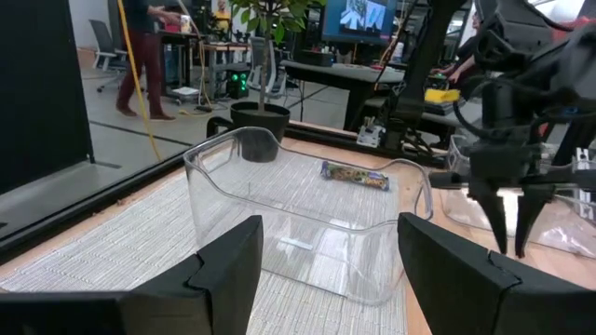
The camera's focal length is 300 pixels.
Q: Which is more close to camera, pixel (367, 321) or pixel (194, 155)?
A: pixel (367, 321)
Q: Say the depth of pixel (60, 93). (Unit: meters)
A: 2.02
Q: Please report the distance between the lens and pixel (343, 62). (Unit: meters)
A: 1.40
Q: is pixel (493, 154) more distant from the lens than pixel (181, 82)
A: no
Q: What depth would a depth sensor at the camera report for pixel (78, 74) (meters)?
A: 2.13
